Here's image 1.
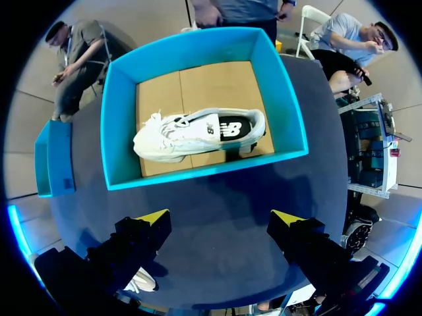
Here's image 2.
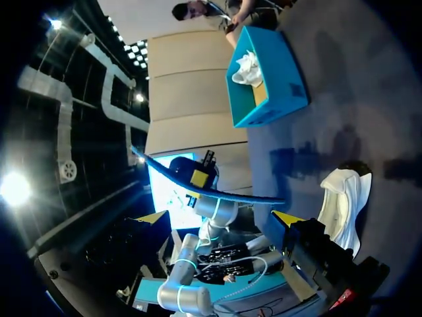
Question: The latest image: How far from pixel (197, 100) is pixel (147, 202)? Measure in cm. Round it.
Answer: Best guess: 464 cm.

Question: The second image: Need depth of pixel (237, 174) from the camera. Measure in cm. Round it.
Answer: Depth: 213 cm.

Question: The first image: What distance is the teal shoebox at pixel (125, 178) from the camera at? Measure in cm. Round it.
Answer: 25 cm.

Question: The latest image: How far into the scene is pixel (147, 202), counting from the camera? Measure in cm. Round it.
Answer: Maybe 494 cm.

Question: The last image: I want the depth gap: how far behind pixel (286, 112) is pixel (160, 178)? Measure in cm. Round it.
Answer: 132 cm behind.

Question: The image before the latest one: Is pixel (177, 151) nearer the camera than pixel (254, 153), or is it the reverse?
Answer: pixel (177, 151)

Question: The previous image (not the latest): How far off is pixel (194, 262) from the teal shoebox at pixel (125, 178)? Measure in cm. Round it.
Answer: Just about 32 cm.

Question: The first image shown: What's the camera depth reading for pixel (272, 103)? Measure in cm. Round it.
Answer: About 29 cm from the camera.

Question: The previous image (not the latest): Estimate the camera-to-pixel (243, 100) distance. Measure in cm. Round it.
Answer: Depth: 33 cm.

